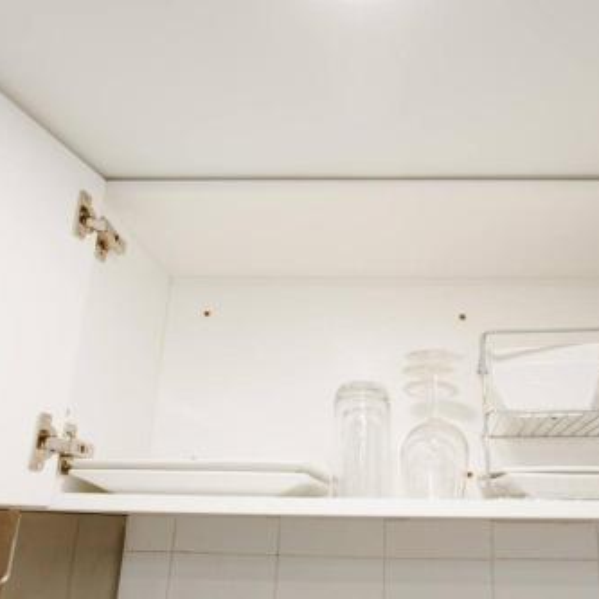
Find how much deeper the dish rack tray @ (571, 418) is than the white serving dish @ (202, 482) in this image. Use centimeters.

Taking the white serving dish @ (202, 482) as the reference, the dish rack tray @ (571, 418) is farther away by 14.5cm.

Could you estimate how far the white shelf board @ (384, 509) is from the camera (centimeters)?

Relative to the camera, the white shelf board @ (384, 509) sits at a depth of 74.4cm.

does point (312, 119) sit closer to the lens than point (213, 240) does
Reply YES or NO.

YES

